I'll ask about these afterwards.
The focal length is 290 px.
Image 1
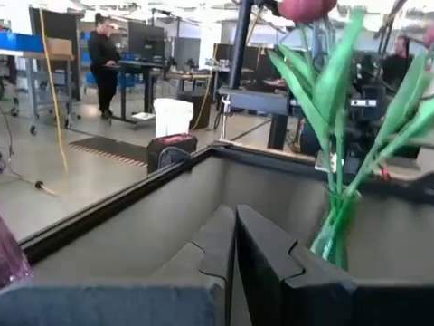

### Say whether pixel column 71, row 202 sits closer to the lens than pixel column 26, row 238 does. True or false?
false

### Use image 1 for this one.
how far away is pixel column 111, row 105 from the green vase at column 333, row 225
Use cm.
530

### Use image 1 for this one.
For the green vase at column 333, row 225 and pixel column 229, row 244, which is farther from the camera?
green vase at column 333, row 225

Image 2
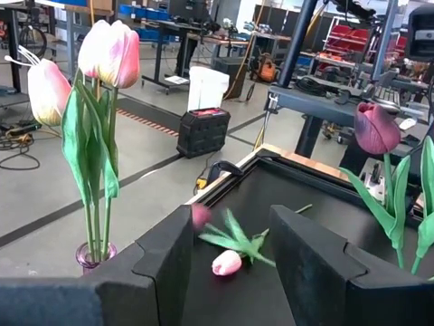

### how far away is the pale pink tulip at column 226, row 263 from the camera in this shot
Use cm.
44

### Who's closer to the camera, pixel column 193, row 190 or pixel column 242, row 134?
pixel column 193, row 190

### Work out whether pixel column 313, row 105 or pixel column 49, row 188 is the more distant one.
pixel column 49, row 188

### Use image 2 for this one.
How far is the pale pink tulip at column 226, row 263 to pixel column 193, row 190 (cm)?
177

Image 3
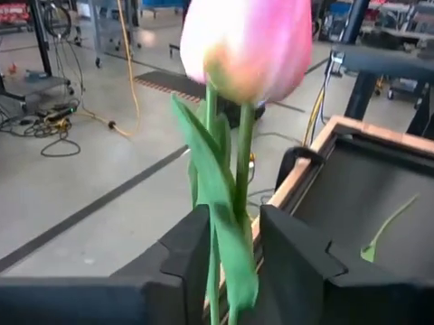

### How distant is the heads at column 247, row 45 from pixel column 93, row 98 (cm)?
314

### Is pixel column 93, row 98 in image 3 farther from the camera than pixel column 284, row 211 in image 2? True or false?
true

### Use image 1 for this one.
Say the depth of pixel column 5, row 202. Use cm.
206

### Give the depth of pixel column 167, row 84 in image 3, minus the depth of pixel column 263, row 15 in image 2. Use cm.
-195

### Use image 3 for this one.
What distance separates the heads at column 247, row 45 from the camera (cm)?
9

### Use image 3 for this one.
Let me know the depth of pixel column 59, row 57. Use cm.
353

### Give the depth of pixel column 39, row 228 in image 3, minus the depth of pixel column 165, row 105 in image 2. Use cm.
-238

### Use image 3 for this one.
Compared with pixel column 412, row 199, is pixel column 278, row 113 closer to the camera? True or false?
false

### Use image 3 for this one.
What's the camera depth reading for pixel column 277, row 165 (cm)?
211

